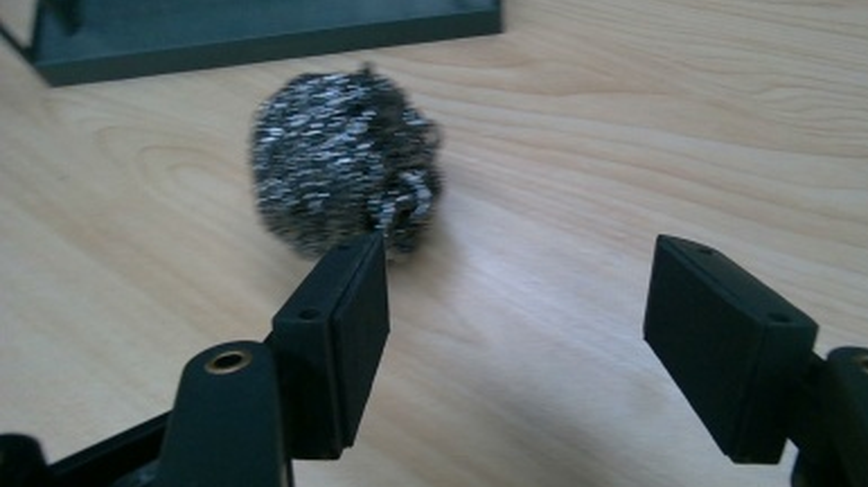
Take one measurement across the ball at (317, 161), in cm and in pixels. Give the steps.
Physical span ≈ 5.4 cm
Edges: (251, 161), (436, 161)
Apparent span = 436 − 251 = 185 px
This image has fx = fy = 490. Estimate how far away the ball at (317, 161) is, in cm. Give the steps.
Distance = focal length × physical span ÷ apparent span = 490 × 5.4 ÷ 185 = 14.3 cm
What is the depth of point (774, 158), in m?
0.183
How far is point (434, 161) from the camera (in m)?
0.151
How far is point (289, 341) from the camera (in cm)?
6.7
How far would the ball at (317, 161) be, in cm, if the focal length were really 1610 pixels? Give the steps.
Distance = focal length × physical span ÷ apparent span = 1610 × 5.4 ÷ 185 = 47.0 cm
